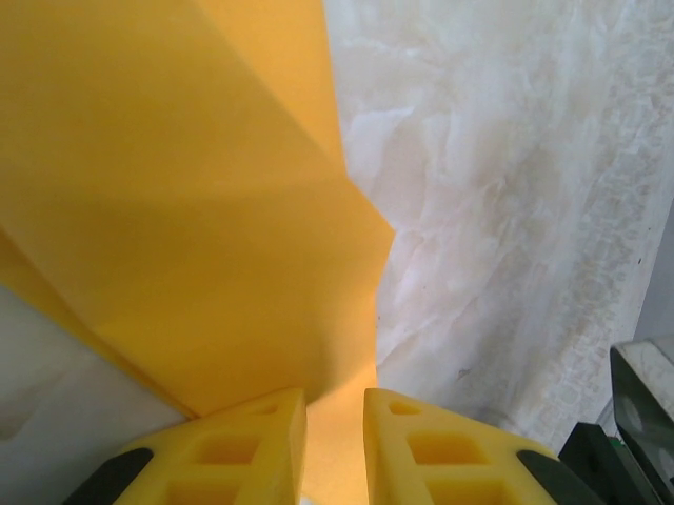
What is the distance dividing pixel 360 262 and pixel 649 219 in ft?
1.249

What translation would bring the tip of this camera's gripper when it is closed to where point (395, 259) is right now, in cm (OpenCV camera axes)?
(1.6, -3.3, 1.4)

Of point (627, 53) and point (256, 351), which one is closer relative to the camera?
point (256, 351)

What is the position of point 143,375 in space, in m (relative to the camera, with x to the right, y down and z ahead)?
(-0.030, 0.019, 0.066)

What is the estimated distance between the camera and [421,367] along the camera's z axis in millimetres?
133

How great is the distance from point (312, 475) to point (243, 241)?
65mm

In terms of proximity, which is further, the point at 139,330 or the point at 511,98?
the point at 511,98

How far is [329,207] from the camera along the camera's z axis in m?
0.085

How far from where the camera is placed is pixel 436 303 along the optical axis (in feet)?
0.423

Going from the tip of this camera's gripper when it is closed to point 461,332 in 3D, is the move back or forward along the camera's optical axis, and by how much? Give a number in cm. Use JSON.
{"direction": "forward", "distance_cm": 5.4}

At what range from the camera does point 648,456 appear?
0.427ft

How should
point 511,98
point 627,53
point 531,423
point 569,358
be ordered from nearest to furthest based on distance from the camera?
point 511,98 < point 627,53 < point 531,423 < point 569,358

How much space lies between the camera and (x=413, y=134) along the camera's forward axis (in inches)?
3.93

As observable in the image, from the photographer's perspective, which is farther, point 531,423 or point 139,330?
point 531,423

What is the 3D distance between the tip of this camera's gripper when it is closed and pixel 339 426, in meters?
0.013

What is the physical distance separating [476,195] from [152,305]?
10.2 centimetres

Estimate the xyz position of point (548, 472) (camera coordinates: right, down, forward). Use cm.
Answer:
(3.1, 3.1, 5.8)

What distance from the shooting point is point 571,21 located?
14.7 centimetres

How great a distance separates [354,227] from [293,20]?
0.043 m

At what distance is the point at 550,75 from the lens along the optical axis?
14.6 centimetres

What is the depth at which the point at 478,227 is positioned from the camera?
0.136 metres

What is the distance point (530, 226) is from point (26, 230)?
0.167 metres

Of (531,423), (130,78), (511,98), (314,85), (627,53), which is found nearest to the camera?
(130,78)

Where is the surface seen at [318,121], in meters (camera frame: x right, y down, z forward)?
(-0.002, -0.025, 0.077)

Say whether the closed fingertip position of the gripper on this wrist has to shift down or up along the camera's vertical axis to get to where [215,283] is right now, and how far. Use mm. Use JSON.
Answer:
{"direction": "up", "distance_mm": 30}

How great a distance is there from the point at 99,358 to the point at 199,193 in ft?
0.094

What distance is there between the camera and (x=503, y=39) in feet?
0.387
